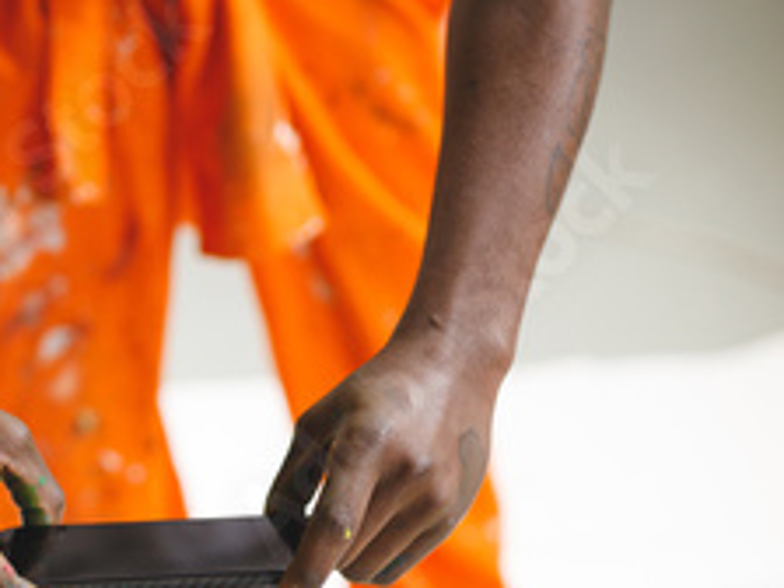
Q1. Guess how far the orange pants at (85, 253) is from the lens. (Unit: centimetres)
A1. 161 cm

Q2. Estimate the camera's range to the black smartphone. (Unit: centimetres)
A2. 133 cm

